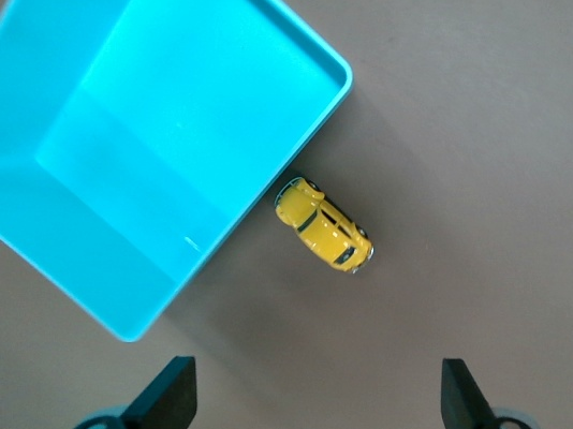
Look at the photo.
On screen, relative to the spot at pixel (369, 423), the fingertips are higher.
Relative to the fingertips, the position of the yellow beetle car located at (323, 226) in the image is higher.
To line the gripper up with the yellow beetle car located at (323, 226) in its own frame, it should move 1.2cm to the left and 2.5cm up.
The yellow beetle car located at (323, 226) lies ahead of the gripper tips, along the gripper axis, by 23.7cm.
